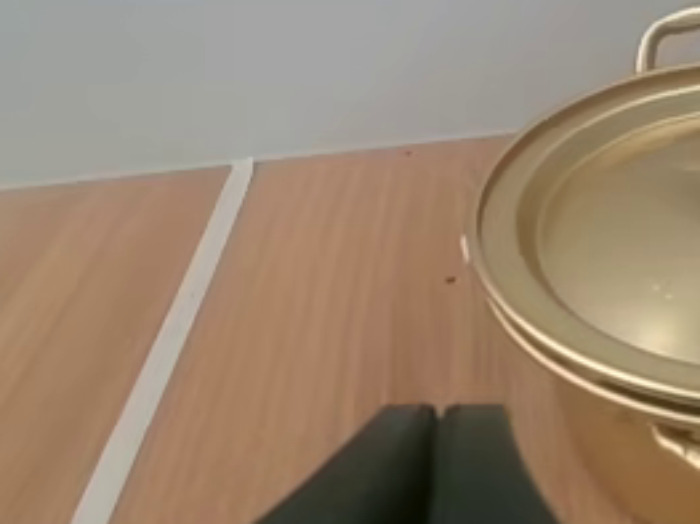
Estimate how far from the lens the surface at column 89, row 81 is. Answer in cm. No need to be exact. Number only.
51
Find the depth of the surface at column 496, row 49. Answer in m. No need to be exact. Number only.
0.47
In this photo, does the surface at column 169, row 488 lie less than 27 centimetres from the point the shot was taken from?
no
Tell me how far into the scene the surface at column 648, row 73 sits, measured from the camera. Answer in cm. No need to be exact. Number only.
33
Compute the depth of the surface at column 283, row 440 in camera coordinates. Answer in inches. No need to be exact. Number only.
14
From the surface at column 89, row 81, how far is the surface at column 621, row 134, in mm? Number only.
284
